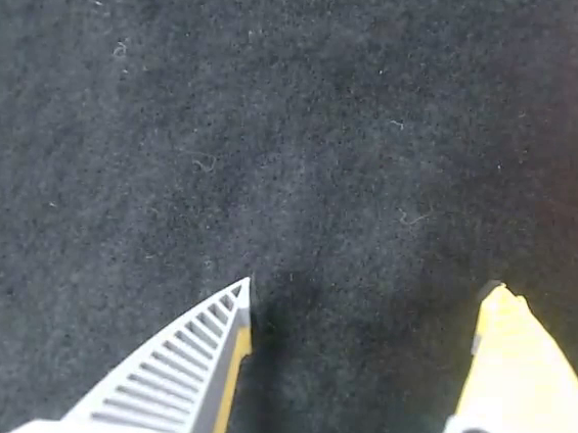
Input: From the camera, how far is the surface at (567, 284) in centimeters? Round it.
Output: About 15 cm
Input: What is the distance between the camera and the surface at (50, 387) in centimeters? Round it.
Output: About 15 cm
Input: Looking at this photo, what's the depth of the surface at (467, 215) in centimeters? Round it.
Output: About 15 cm
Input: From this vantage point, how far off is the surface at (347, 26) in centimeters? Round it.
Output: About 16 cm
